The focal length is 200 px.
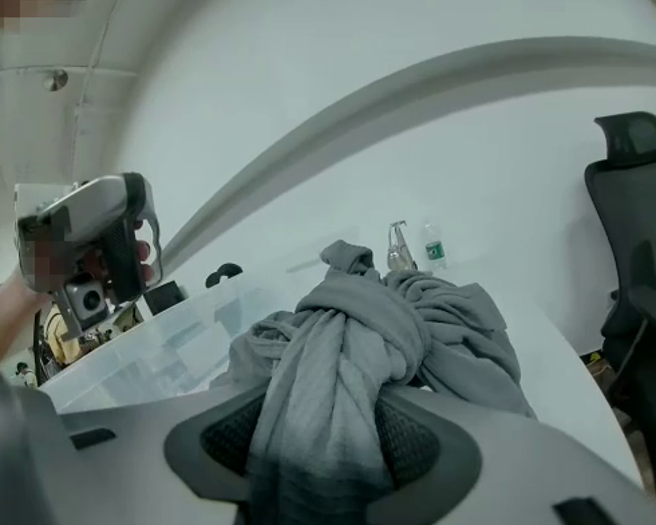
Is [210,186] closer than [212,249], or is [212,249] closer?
[210,186]

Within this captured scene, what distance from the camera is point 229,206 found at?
115.2cm

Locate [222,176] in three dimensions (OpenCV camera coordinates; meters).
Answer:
(-0.517, -0.440, 0.916)

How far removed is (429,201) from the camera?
0.73 meters

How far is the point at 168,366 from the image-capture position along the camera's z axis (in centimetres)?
38.9

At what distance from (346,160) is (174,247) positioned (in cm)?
158.3

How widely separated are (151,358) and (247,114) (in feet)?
3.22

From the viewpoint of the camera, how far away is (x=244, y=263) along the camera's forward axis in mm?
1230

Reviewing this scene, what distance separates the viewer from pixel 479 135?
589 mm

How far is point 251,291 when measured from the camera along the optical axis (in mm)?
657

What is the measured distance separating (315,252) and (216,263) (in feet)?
3.57

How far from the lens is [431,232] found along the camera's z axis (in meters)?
0.76

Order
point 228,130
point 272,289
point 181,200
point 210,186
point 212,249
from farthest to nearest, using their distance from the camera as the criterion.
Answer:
1. point 212,249
2. point 181,200
3. point 210,186
4. point 228,130
5. point 272,289

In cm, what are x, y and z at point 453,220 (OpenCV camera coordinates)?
(48.2, -17.1, 71.5)

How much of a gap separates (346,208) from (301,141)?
1.169ft

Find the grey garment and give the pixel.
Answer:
(363, 316)

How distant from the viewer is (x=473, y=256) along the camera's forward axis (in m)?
0.71

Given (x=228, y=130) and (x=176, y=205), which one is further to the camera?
(x=176, y=205)
